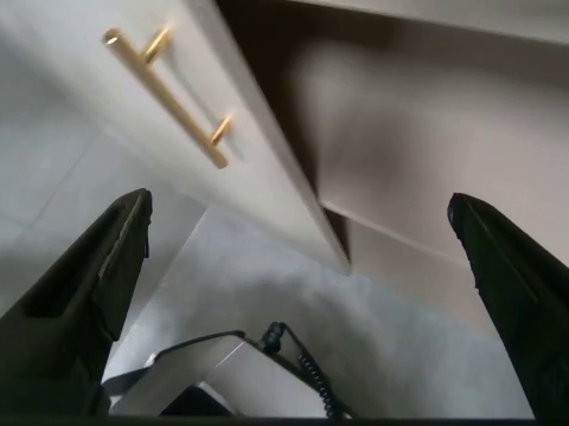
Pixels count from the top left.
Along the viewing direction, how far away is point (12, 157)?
about 50.8 cm
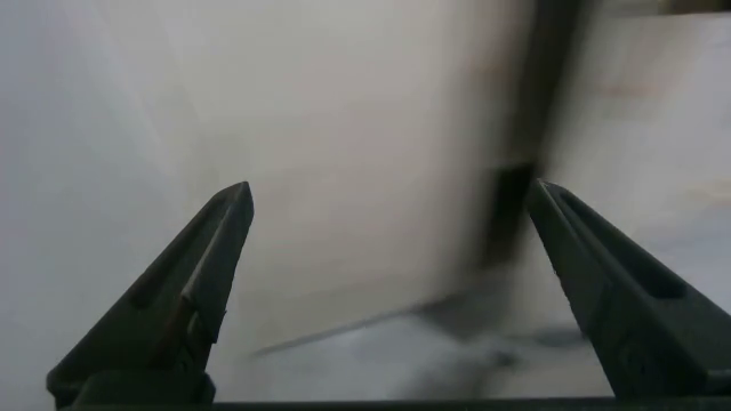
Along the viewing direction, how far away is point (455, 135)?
about 50.3 cm
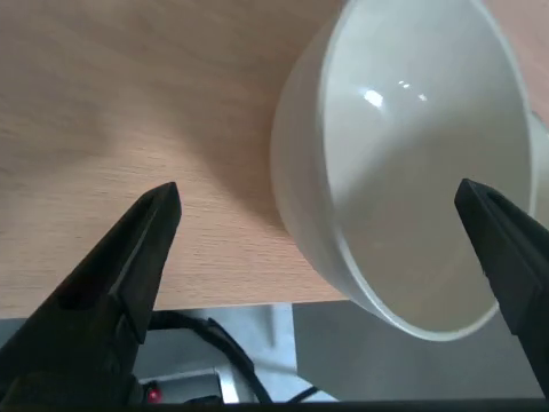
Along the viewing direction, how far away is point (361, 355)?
about 77.3 cm
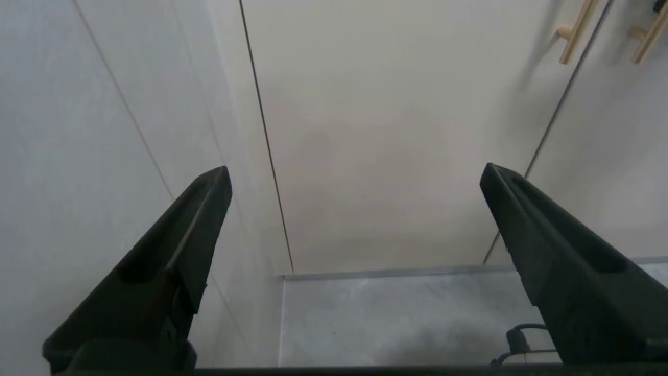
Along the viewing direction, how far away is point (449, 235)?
about 64.8 cm
